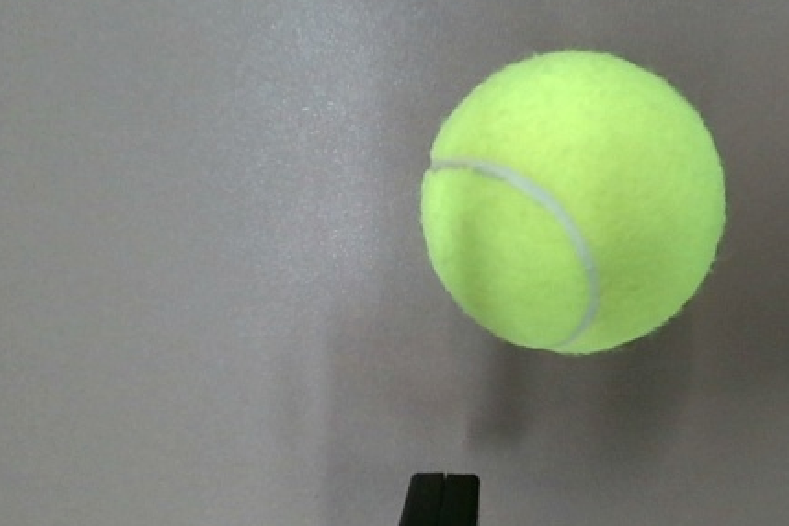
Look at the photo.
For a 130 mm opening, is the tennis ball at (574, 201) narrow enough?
yes
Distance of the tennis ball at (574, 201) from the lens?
119 mm
